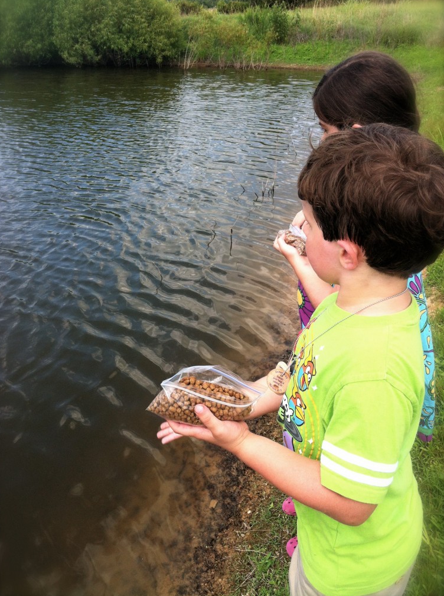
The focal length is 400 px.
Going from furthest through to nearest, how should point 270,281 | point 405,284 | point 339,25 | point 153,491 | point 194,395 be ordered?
point 339,25 > point 270,281 > point 153,491 > point 194,395 > point 405,284

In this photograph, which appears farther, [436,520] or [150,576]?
[150,576]

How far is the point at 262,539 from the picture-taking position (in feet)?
8.71

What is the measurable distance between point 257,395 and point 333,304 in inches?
23.2

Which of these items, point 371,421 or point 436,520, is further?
point 436,520

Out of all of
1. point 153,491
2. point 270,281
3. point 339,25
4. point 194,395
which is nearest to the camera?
point 194,395

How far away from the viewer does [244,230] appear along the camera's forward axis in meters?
7.30

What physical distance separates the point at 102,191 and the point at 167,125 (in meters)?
6.32

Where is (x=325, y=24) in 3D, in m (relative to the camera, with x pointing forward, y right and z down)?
(27.78, 7.18, -19.03)

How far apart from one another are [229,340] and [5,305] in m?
3.17

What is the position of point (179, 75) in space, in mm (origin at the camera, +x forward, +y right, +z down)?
(26027, -2758, -14525)

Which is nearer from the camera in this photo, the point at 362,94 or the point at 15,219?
the point at 362,94

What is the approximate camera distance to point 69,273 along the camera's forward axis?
615cm

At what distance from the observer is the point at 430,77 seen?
14.1 m

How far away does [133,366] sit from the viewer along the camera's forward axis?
4496 mm

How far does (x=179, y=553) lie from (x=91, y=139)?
12.2 m

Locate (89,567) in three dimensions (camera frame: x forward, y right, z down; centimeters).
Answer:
(284, -94, 191)

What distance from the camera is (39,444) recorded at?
3.71 metres

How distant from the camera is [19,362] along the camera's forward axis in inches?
180

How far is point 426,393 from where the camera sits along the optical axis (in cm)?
184

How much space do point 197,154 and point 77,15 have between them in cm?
2553

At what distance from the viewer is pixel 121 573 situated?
278 centimetres

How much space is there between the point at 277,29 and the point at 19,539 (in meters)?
35.3
